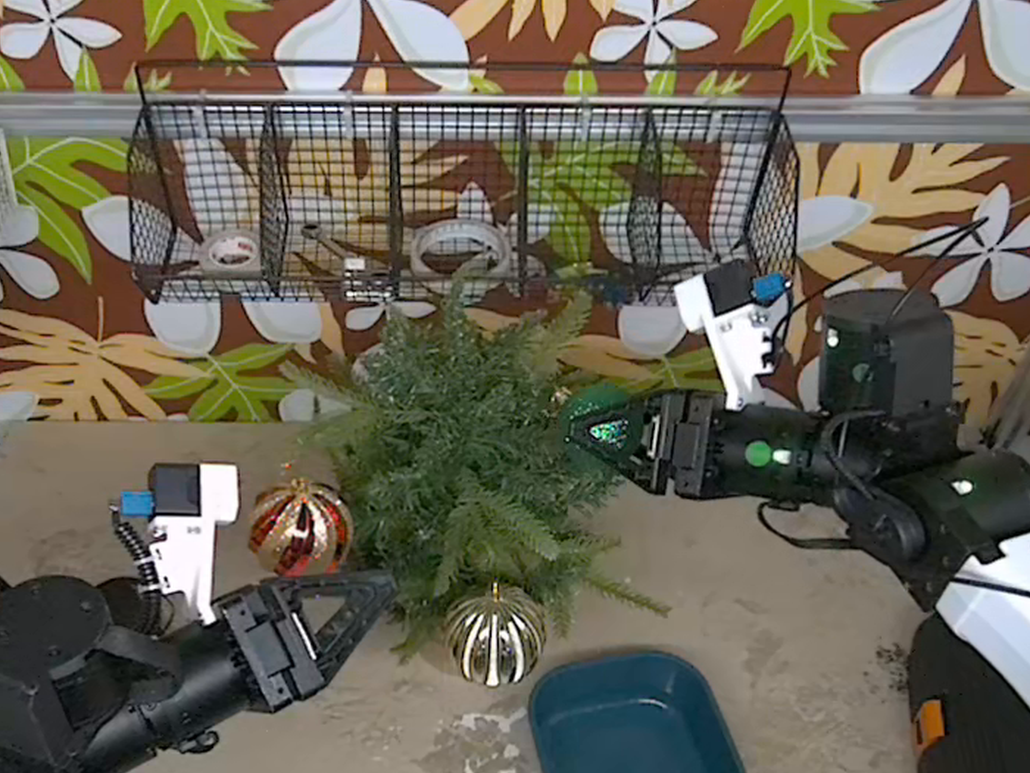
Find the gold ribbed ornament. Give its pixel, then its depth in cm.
(495, 639), 75.4 cm
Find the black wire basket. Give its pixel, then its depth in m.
(402, 180), 0.990 m
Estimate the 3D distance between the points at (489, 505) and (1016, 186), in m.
0.648
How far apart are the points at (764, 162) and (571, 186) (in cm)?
17.3
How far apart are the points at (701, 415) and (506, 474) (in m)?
0.206
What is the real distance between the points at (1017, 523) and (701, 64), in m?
0.563
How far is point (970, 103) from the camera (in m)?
0.956
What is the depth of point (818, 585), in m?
1.105
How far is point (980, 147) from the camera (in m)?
0.998
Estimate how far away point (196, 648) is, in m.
0.575
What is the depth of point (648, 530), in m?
1.133
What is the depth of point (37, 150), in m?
0.999
